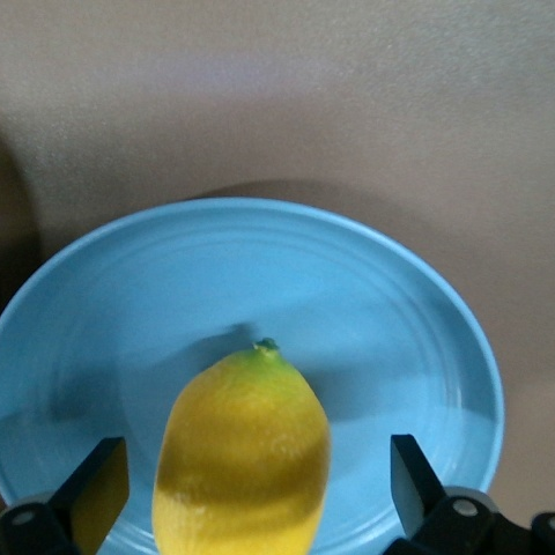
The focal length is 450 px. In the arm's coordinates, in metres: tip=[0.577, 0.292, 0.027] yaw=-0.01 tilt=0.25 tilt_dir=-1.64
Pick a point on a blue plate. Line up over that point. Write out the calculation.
Blue plate: at (356, 300)
Spot straight below the gripper: (260, 442)
Gap right in the image ≈ 0.037 m
Gap up in the image ≈ 0.048 m
Image right, in the arm's axes = (cos(yaw), sin(yaw)) = (cos(-0.01), sin(-0.01)) = (1.000, -0.010)
Image up, in the arm's axes = (-sin(yaw), cos(yaw)) = (0.010, 1.000)
Move = gap right × image right + gap up × image up = 0.037 × (1.000, -0.010) + 0.048 × (0.010, 1.000) = (0.037, 0.048) m
New position = tip + move = (0.577, 0.292) + (0.037, 0.048) = (0.614, 0.340) m
Distance to move = √(0.037² + 0.048²) = 0.061 m
Lined up already (within 0.02 m)? 0.061 ≥ 0.02, so no
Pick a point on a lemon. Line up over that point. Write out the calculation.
Lemon: at (243, 451)
Spot straight below the gripper: (260, 442)
Gap right in the image ≈ -0.003 m
Gap up in the image ≈ 0.017 m, ignoring height (the point only appears below the landing spot because of the viewpoint)
Image right, in the arm's axes = (cos(yaw), sin(yaw)) = (cos(-0.01), sin(-0.01)) = (1.000, -0.010)
Image up, in the arm's axes = (-sin(yaw), cos(yaw)) = (0.010, 1.000)
Move = gap right × image right + gap up × image up = -0.003 × (1.000, -0.010) + 0.017 × (0.010, 1.000) = (-0.003, 0.017) m
New position = tip + move = (0.577, 0.292) + (-0.003, 0.017) = (0.574, 0.309) m
Distance to move = √((-0.003)² + 0.017²) = 0.017 m
Lined up already (within 0.02 m)? 0.017 < 0.02, so yes
